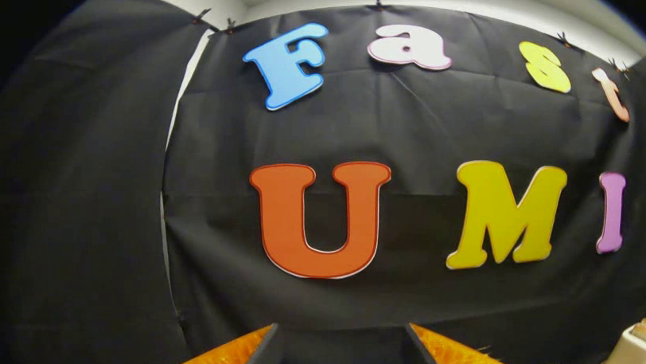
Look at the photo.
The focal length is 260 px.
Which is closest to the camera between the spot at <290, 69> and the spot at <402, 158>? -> spot at <402, 158>
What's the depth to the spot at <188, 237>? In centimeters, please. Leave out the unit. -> 61.4
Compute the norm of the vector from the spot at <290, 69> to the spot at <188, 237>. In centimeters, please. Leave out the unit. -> 61.0
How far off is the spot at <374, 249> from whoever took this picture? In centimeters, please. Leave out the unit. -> 57.0
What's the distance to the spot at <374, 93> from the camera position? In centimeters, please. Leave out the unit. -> 63.1
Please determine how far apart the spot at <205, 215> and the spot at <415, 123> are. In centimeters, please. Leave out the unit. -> 60.6
